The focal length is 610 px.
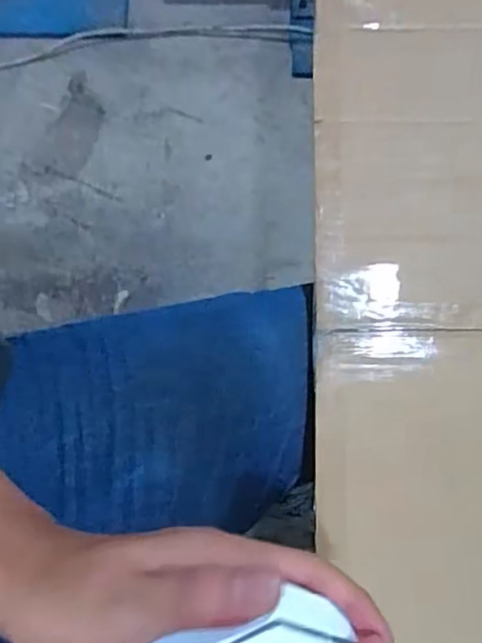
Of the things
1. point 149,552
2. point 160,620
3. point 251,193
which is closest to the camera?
point 160,620

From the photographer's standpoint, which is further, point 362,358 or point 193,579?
point 362,358

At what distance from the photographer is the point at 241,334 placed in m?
0.464

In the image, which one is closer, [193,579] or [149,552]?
[193,579]

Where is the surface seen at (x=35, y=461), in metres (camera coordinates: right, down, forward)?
(-0.122, 0.086, 0.378)

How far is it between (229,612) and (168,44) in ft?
5.128

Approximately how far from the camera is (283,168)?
139.4 centimetres

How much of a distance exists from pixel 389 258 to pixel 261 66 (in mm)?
1185

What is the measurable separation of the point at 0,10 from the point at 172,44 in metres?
0.365

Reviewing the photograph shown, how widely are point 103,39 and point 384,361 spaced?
1.385 m

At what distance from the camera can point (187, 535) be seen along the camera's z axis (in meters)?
0.250

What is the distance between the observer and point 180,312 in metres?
0.476

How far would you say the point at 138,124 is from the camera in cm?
151.2

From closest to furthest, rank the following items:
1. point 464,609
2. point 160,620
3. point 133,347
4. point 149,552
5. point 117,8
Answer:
point 160,620 < point 149,552 < point 464,609 < point 133,347 < point 117,8

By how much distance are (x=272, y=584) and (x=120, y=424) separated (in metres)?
0.214

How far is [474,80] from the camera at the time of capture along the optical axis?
0.532 metres

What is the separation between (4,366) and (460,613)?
0.337m

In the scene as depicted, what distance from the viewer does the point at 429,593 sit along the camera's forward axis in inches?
14.60

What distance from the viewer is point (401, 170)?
0.506 meters

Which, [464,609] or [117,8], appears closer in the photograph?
[464,609]

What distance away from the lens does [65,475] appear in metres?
0.376

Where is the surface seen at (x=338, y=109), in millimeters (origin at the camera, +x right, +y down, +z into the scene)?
(81, -164, 528)

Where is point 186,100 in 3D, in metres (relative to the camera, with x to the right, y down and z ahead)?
(-0.110, -0.472, 1.520)
